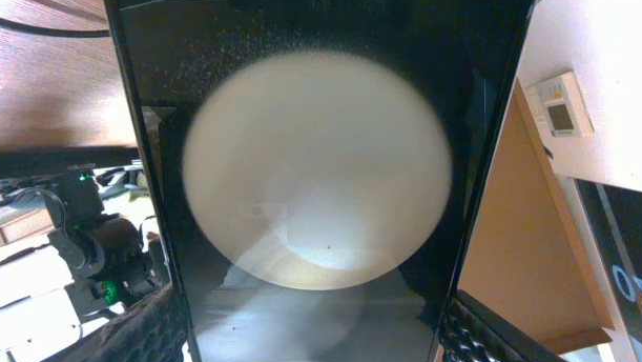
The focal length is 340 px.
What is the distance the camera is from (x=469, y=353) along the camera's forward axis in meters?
0.083

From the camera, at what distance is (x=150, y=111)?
0.226 ft

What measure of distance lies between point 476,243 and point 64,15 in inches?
35.26

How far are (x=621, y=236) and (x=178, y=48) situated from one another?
42.48 inches

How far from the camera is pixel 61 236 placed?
1.345 ft

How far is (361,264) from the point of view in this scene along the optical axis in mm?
84

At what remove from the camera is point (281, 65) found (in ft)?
0.213

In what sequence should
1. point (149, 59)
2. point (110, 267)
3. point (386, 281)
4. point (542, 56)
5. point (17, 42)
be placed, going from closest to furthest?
point (149, 59) < point (386, 281) < point (17, 42) < point (110, 267) < point (542, 56)

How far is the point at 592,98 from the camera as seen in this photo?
0.588 meters

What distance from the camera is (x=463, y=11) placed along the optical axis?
6.1cm

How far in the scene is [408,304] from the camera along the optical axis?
0.090 metres

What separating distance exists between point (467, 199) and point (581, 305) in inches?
41.83

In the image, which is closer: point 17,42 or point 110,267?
point 17,42

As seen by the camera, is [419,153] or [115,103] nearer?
[419,153]

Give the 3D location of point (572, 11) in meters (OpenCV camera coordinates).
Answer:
(0.413, -0.279, 0.559)

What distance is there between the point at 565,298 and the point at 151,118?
1.081m

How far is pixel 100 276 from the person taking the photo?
0.414m

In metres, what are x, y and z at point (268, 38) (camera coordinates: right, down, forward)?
(-0.010, -0.026, 0.063)

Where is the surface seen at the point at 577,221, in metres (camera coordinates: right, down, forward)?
(0.654, 0.103, 0.861)

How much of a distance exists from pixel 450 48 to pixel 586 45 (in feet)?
2.176

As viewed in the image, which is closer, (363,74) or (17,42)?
(363,74)

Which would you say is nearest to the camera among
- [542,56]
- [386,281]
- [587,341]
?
[386,281]

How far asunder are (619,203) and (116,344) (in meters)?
1.034
